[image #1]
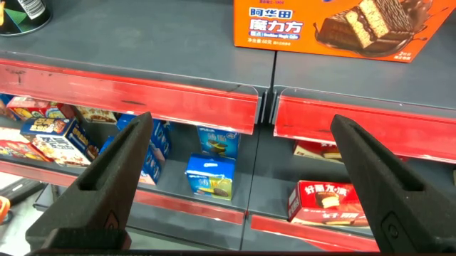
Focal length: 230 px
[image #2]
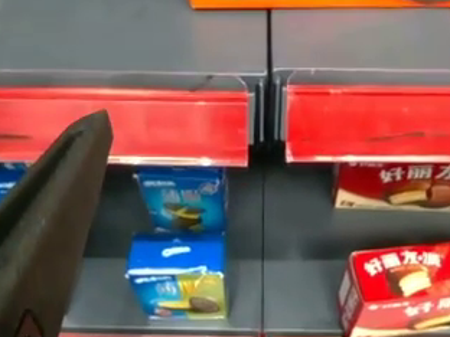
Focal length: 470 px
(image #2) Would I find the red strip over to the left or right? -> right
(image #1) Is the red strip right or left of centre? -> left
